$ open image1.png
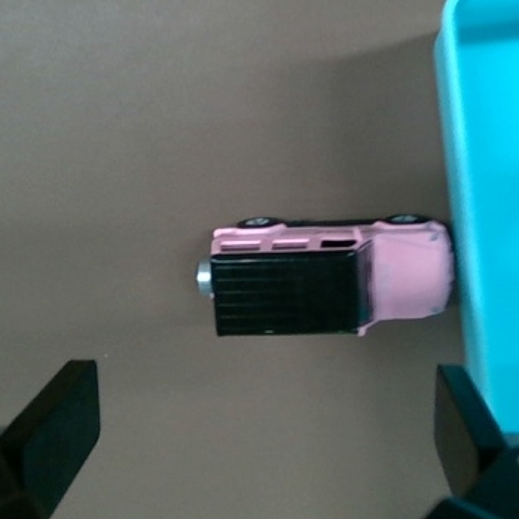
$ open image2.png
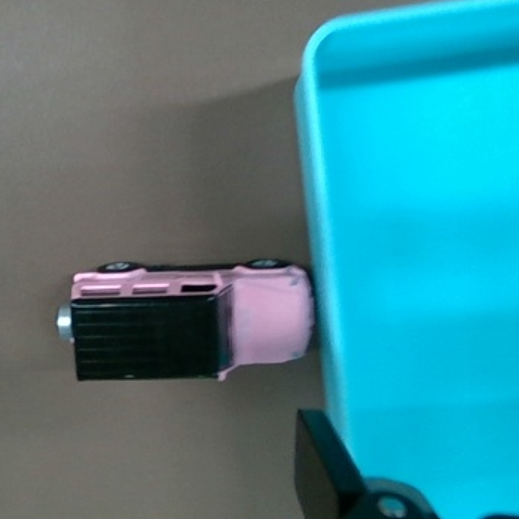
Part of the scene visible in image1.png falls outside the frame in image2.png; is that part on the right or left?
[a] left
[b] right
a
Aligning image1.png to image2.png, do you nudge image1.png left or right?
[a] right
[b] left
b
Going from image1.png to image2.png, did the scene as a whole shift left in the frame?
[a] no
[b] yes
b
